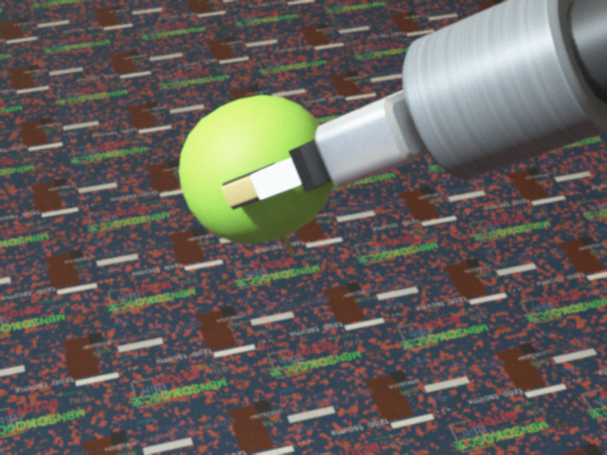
Answer this for the image: the spot at pixel (x=506, y=379) closer to the camera than the spot at pixel (x=465, y=35)? No
Tell which is farther away: the spot at pixel (x=206, y=167) or the spot at pixel (x=32, y=346). spot at pixel (x=32, y=346)
Compared with the spot at pixel (x=353, y=300), is the spot at pixel (x=507, y=136) closer to the camera? Yes
